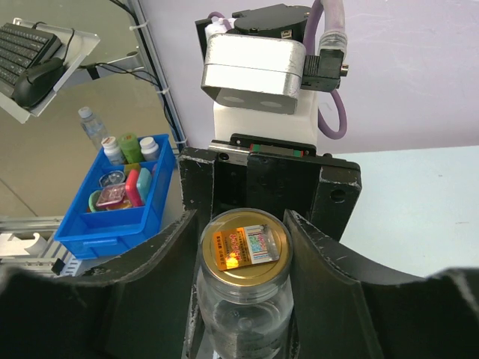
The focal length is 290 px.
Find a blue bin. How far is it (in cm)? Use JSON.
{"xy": [95, 235], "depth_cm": 59.6}
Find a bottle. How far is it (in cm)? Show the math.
Pixel: (112, 149)
Opposite edges: (106, 138), (119, 165)
Apparent span = √((119 − 106)² + (165 − 138)²) = 30 px
Real span ≈ 8.1 cm
Distance from the camera = focal length × real span / apparent span = 290 × 8.1 / 30 = 78.3 cm
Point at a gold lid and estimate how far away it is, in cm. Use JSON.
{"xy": [257, 274], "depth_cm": 11.5}
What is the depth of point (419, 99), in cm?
72.0
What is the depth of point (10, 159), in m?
0.935
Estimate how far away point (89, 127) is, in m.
0.834
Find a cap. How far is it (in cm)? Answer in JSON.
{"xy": [85, 112], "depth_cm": 81.0}
